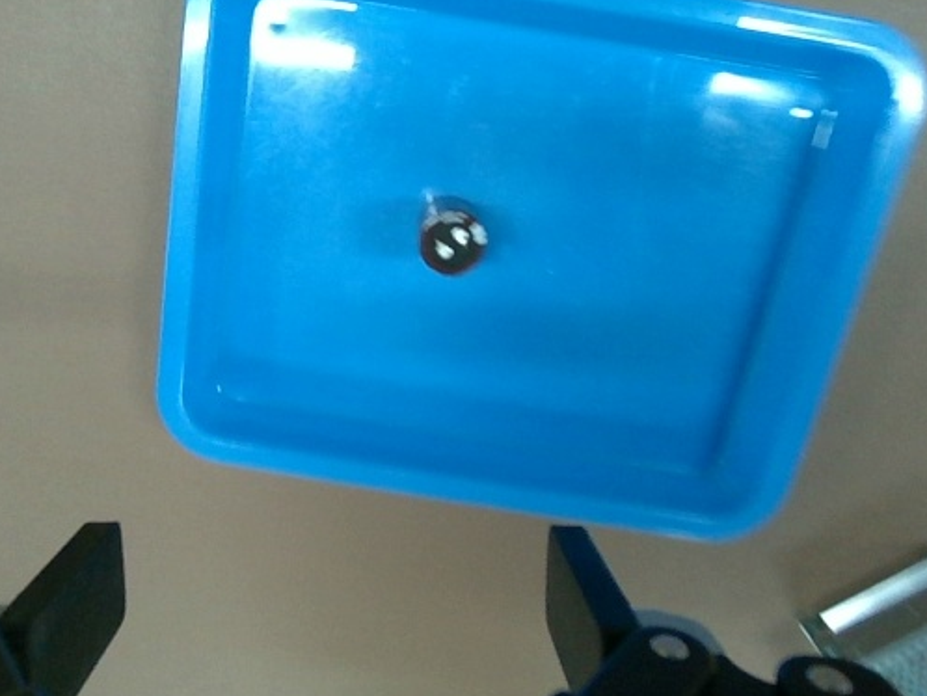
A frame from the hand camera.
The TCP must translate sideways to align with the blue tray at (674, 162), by 15.7 cm to the right.
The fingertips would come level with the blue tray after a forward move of 20.6 cm.
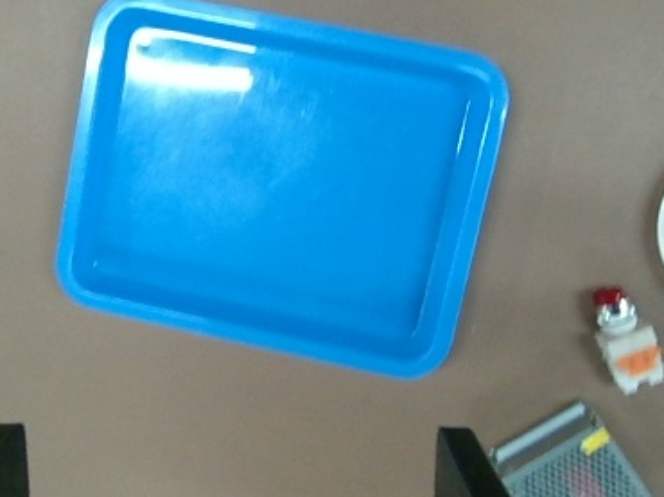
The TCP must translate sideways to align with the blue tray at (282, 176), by 1.6 cm to the right.
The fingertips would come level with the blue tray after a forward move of 42.7 cm.
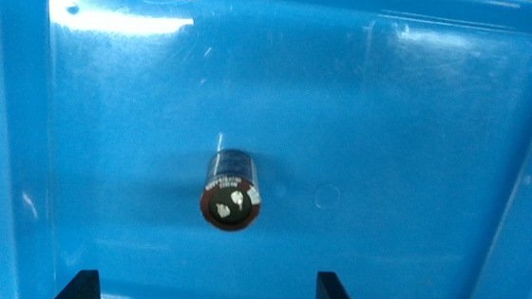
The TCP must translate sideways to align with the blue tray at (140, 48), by 4.0 cm to the left.
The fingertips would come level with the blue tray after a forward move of 5.1 cm.
